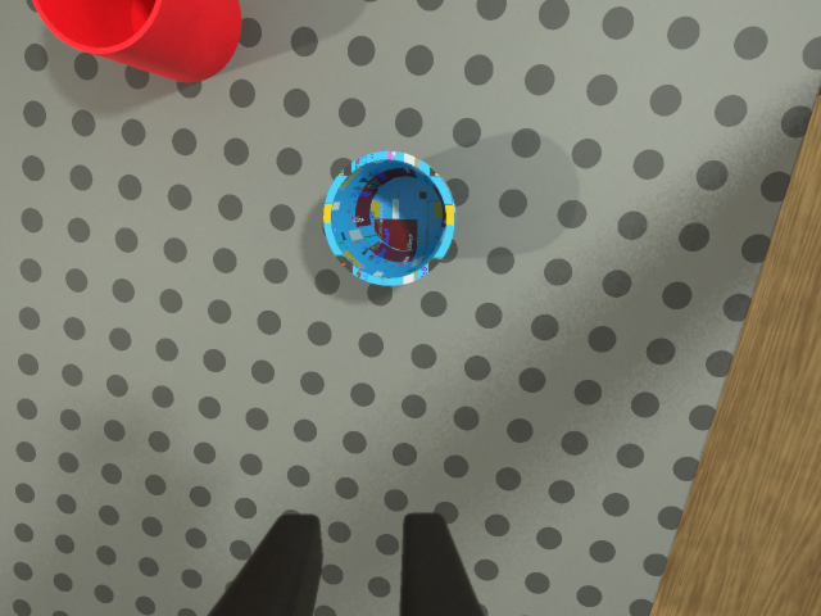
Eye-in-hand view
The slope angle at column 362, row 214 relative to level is 78°.
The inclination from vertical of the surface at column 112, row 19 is 0°.
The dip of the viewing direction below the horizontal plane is 75°.
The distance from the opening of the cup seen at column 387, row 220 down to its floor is 7 cm.
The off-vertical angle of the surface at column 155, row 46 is 0°.
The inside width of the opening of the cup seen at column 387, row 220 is 7 cm.
